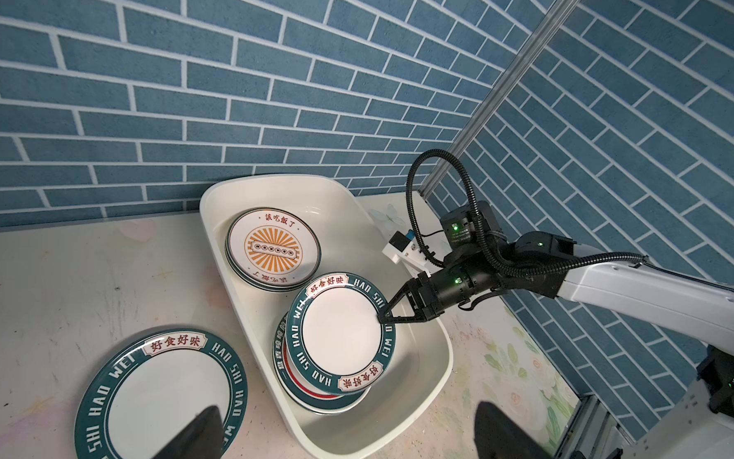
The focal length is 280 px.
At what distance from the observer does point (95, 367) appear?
31.5cm

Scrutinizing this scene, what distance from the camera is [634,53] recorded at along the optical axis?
2.161 ft

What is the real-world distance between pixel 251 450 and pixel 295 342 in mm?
138

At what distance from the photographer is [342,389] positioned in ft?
1.284

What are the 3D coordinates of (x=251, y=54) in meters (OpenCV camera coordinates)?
(-0.171, -0.236, 0.415)

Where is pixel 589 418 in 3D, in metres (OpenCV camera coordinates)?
(0.539, 0.431, 0.678)

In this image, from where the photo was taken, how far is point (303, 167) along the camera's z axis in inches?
25.07

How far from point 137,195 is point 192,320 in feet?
0.775

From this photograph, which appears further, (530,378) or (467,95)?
(467,95)

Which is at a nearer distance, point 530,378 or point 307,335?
point 307,335

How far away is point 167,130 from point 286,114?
0.194 metres

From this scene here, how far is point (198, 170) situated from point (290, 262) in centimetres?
22.9

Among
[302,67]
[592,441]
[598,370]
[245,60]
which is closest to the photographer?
[245,60]

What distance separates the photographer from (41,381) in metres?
0.284

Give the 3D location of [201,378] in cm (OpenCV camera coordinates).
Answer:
(-23.3, 19.4, 35.5)

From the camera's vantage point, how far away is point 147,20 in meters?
0.326

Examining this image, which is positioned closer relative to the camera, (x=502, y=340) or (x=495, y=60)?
(x=502, y=340)

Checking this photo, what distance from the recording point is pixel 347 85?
0.549m

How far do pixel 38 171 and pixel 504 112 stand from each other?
39.11 inches

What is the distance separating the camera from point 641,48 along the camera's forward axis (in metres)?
0.652

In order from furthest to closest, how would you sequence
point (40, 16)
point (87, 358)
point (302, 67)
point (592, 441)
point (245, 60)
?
point (592, 441) > point (302, 67) > point (245, 60) > point (87, 358) > point (40, 16)

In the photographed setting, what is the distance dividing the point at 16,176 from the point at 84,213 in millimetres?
94

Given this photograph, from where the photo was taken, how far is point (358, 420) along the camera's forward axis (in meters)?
0.416
